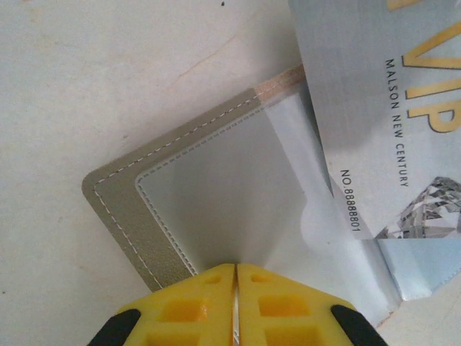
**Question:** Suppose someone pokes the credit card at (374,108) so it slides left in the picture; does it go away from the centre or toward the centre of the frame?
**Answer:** toward the centre

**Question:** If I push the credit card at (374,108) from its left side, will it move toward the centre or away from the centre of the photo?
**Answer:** away from the centre

